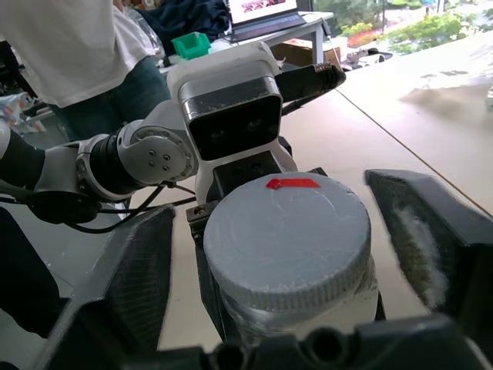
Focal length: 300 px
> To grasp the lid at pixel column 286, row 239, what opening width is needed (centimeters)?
Approx. 4.5cm.
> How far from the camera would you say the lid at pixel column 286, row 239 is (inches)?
Approx. 3.2in.
